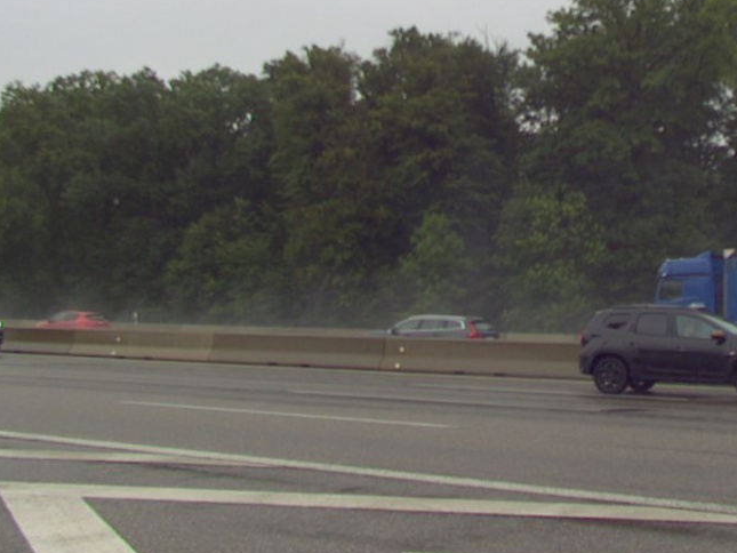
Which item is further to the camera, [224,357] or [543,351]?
[224,357]

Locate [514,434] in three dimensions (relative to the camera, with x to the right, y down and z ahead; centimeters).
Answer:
(169, 175, 1289)

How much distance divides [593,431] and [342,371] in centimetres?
1662

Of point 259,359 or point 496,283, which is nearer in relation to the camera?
point 259,359

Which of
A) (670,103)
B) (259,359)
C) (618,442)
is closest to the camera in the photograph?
(618,442)

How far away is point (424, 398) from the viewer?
19.7 meters

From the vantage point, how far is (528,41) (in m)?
73.4

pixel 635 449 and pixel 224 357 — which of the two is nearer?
pixel 635 449

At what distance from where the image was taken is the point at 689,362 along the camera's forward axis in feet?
65.1

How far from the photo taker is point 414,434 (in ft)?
42.5

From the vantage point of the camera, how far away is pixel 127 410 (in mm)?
16541

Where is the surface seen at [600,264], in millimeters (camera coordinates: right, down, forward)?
(14665, -701, 70591)

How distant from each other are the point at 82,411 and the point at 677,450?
8.53 m

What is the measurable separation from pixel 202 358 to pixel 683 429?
20.7 meters

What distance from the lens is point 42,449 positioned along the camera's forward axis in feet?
37.7

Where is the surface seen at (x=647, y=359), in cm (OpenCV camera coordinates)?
(506, 146, 2023)

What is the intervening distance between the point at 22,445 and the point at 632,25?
63569 millimetres

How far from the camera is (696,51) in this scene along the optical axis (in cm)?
6712

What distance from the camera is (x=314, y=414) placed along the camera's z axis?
15821mm

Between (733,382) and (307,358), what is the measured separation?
44.7 ft

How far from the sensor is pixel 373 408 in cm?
1688

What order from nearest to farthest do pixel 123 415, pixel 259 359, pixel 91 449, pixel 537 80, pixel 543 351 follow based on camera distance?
pixel 91 449
pixel 123 415
pixel 543 351
pixel 259 359
pixel 537 80

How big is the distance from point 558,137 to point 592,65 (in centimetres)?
530
